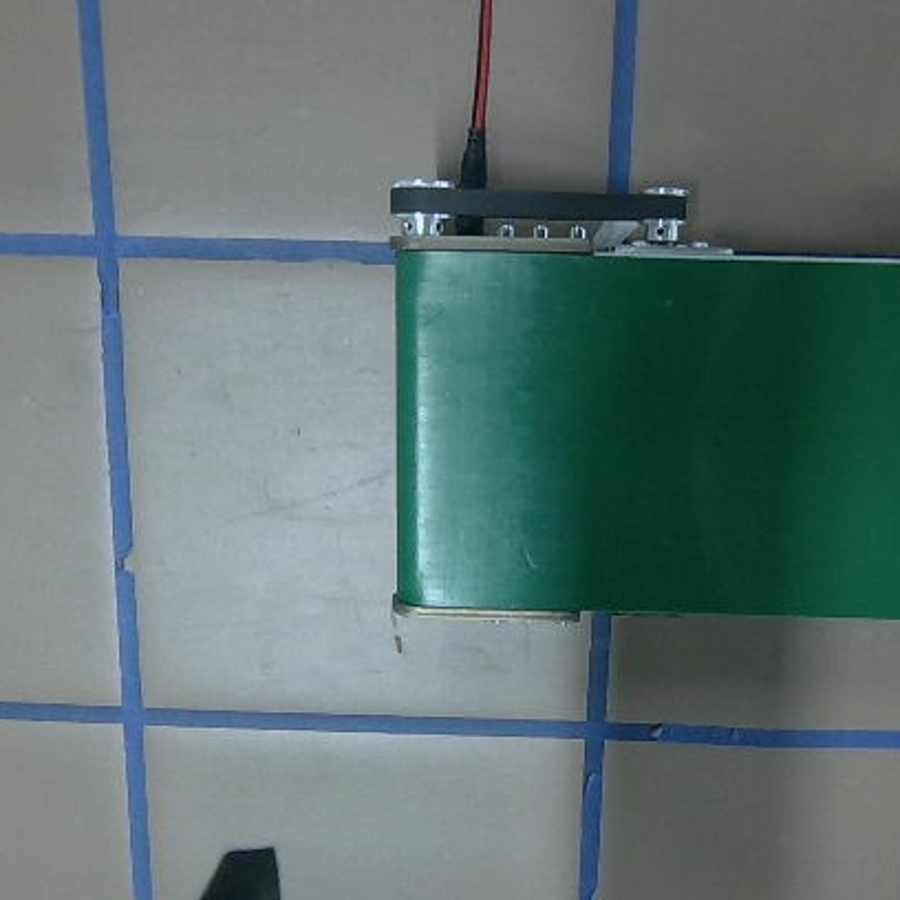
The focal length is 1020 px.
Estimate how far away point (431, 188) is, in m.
0.402
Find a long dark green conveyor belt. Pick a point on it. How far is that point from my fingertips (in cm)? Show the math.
Where the fingertips would meet: at (583, 865), depth ≈ 16.0 cm
Long dark green conveyor belt: at (742, 437), depth ≈ 42.1 cm
Ahead = object depth − fingertip depth = 42.1 − 16.0 = 26.1 cm
Right of the fingertips ≈ 8.5 cm
Down from the fingertips ≈ -8.2 cm
Distance = √(ahead² + right² + down²) = √(26.1² + 8.5² + (-8.2)²) = 28.6 cm
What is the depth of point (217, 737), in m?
0.534
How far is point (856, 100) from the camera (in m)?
0.458
